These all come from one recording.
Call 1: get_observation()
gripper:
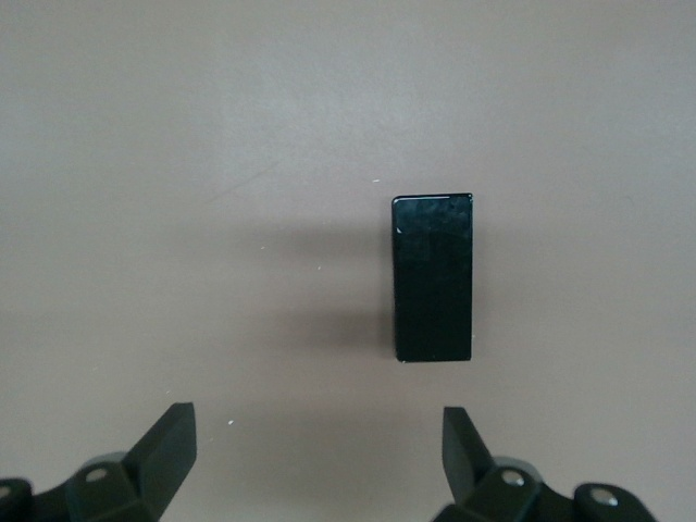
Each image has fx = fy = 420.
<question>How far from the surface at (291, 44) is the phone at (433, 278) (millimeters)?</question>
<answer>236 mm</answer>
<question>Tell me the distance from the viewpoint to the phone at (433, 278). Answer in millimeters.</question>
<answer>383 mm</answer>
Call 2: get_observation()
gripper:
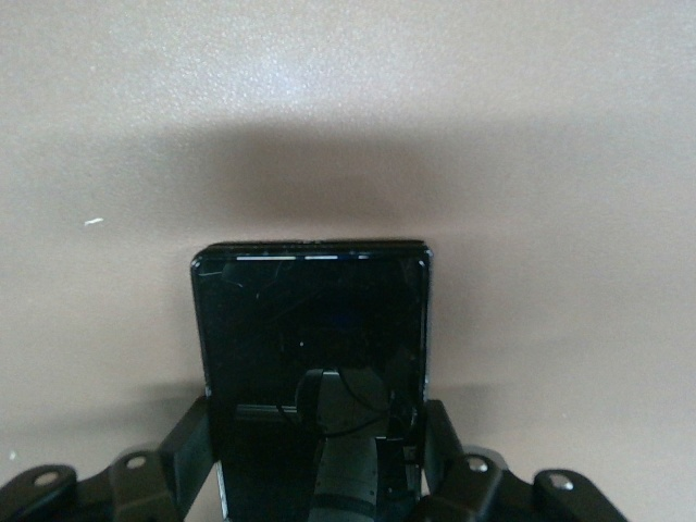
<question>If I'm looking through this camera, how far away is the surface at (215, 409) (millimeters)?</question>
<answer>136 mm</answer>
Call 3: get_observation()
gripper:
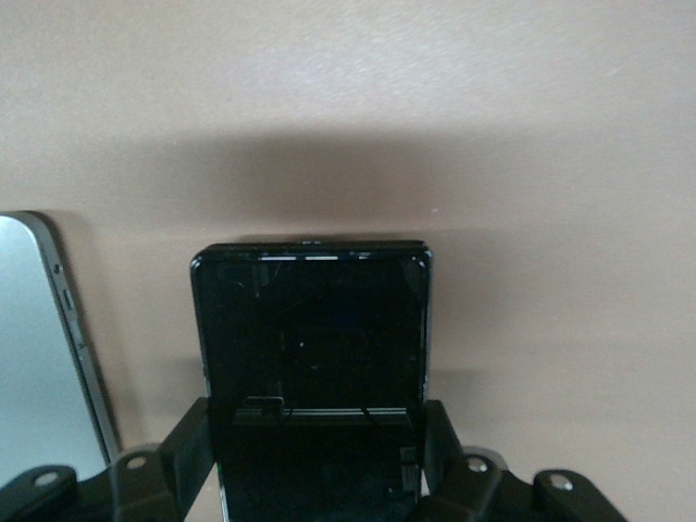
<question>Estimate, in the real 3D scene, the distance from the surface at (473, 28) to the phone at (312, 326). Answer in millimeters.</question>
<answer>103 mm</answer>
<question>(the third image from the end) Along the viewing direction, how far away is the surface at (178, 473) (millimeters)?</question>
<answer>136 mm</answer>
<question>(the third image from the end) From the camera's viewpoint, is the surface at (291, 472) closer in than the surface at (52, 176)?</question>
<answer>no</answer>
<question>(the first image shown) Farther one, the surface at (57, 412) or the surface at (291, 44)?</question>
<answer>the surface at (57, 412)</answer>
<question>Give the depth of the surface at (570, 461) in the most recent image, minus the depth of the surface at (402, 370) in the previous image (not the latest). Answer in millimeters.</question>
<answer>43 mm</answer>
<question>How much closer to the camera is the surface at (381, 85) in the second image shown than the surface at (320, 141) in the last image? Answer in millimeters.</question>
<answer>21 mm</answer>
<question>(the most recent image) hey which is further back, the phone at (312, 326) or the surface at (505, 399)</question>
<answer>the surface at (505, 399)</answer>
